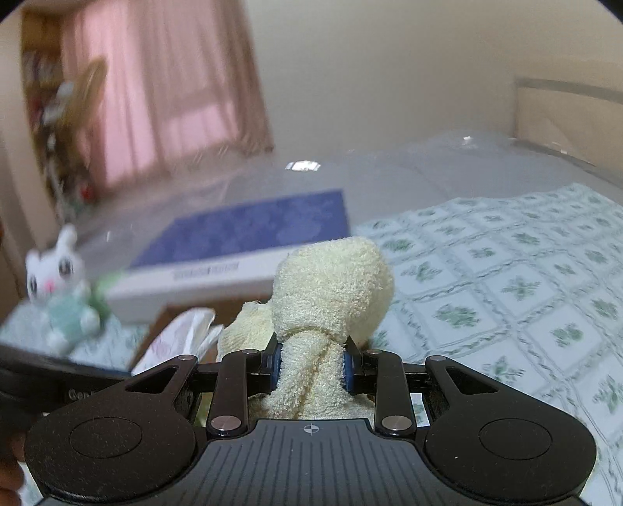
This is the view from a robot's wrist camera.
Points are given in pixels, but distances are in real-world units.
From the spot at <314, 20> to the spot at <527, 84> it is 104.3 cm.
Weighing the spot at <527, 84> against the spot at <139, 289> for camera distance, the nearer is the spot at <139, 289>.
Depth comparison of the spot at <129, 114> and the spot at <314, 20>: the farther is the spot at <129, 114>.
